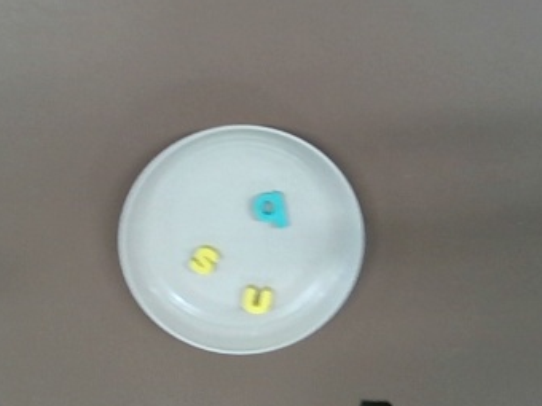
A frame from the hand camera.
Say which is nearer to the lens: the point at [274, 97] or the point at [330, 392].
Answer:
The point at [274, 97].
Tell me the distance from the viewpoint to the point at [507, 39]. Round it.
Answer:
Approx. 50 cm.
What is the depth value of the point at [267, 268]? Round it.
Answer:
Approx. 53 cm.
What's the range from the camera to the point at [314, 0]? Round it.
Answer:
Approx. 48 cm.
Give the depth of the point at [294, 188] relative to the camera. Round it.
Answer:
Approx. 51 cm.
